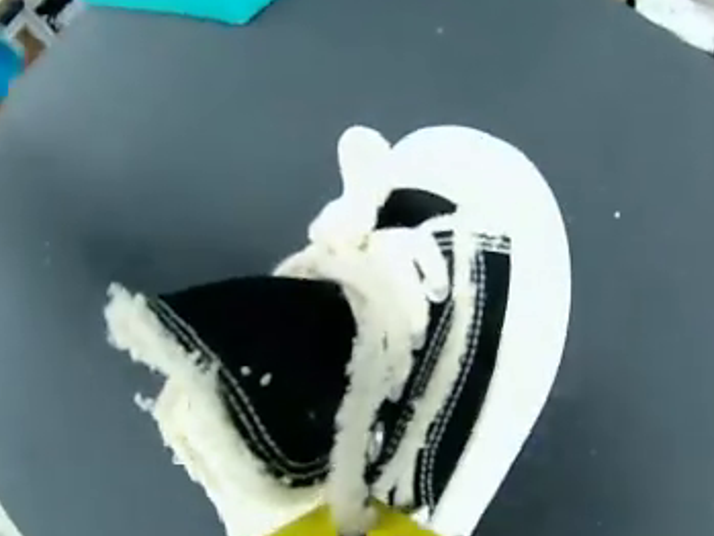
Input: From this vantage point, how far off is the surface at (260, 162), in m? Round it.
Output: It's roughly 0.28m from the lens.
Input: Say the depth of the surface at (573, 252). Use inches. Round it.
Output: Looks like 9in.
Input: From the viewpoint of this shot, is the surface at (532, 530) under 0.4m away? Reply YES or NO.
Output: YES
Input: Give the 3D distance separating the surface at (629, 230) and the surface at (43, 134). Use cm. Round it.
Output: Somewhere around 54cm.
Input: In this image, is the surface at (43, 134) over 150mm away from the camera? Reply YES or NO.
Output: YES
